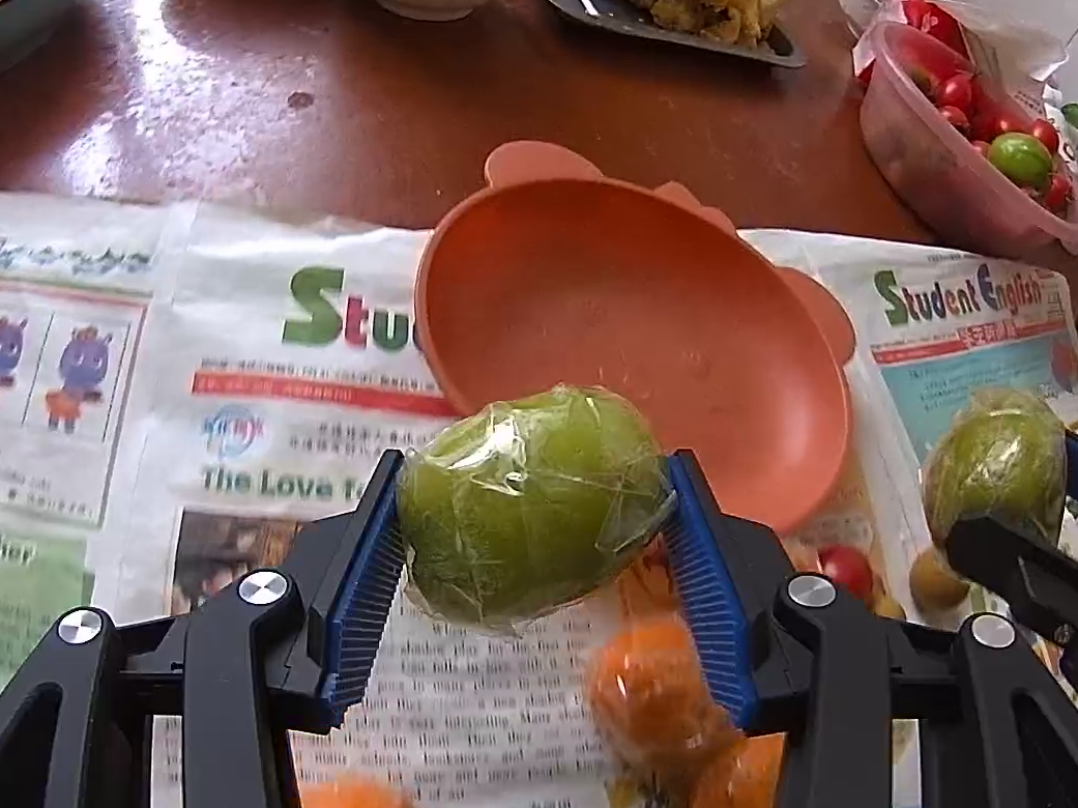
**What is the Euclidean distance between the green fruit seen at (543, 493) and the orange plate seen at (565, 273) in cm? Format: JSON**
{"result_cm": 15.0}

**Estimate the green fruit seen at (543, 493)'s real width, not how big it looks in the image. I need it in cm. Format: JSON**
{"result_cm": 4.4}

**Tell me how far into the scene the green fruit seen at (543, 493) sits, measured from the camera. I need it in cm. Format: JSON**
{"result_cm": 9.4}

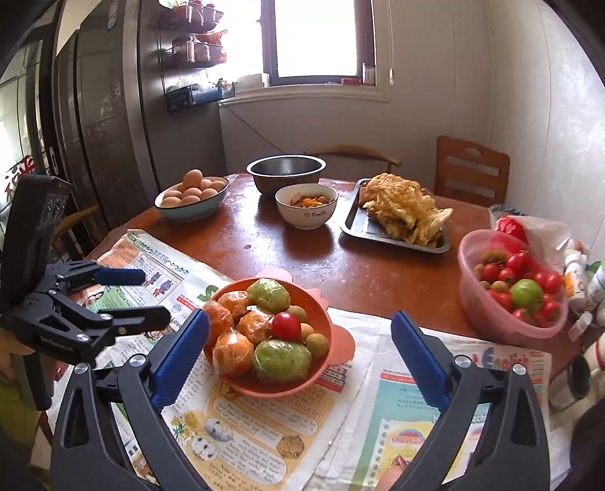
**What is the Euclidean distance between the red tomato seen at (284, 324) and the white bowl seen at (305, 219) in cm? Format: JSON**
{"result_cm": 21.9}

**Estimate the white bowl seen at (305, 219)'s real width, not how big it looks in the image. I need it in cm. Format: JSON**
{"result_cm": 10.0}

**Tell me how far into the scene the steel bowl seen at (288, 167) sits, measured from the camera. I need it in cm. Format: JSON**
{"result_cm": 61.0}

